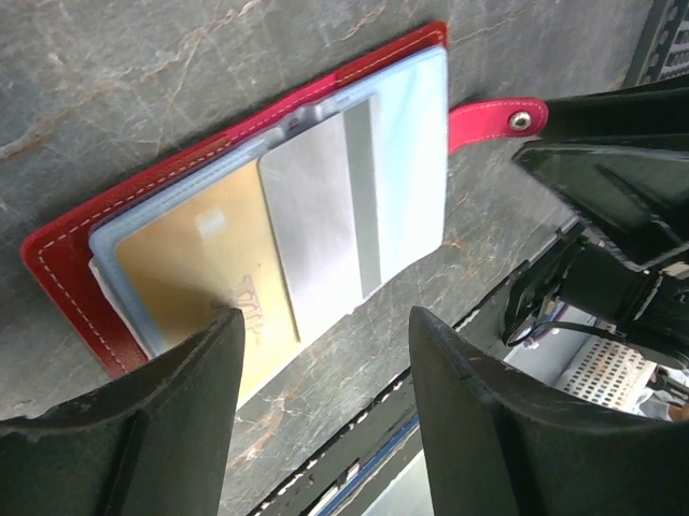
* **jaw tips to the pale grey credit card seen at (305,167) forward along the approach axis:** 34 millimetres
